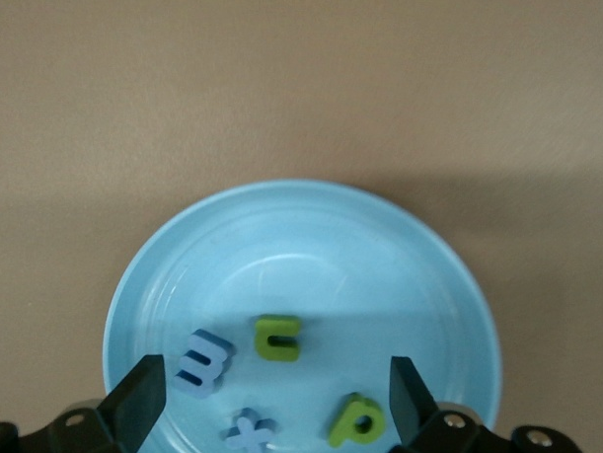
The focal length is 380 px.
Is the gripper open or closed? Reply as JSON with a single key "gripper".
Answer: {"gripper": "open"}
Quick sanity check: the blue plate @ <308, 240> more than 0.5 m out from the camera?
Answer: No
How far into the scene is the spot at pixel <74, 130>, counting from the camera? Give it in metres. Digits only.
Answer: 0.210
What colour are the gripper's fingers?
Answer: Black
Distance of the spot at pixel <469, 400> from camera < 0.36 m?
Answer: Yes
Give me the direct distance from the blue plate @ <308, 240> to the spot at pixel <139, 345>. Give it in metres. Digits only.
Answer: 0.110
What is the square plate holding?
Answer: The plate is round, not square, and it holds four small letter- or symbol-shaped pieces.
